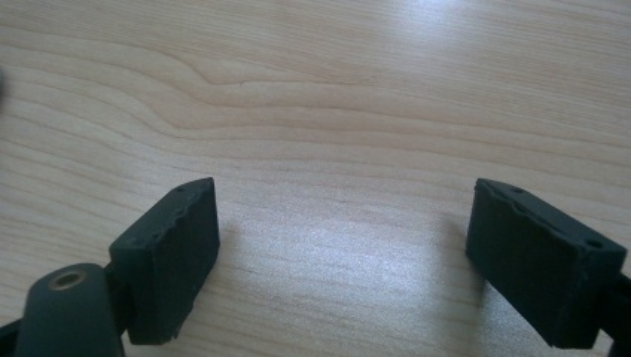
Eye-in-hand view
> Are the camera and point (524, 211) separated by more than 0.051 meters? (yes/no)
Yes.
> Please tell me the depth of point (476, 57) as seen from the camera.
14.3 centimeters.
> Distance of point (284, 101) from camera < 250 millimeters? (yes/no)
Yes.
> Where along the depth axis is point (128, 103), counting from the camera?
13.2 centimeters.
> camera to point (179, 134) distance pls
12.4 centimeters.
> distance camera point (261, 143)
12.2 centimeters.
